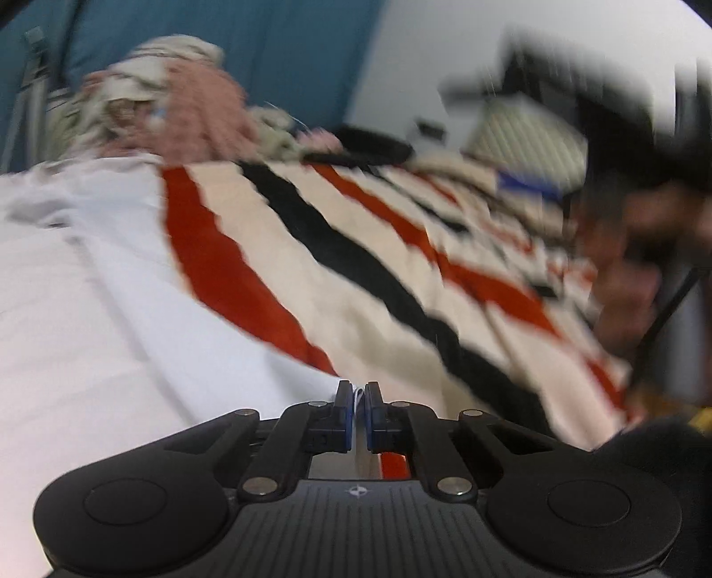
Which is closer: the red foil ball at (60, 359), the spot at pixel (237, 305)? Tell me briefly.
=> I don't see a red foil ball.
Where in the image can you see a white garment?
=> (89, 320)
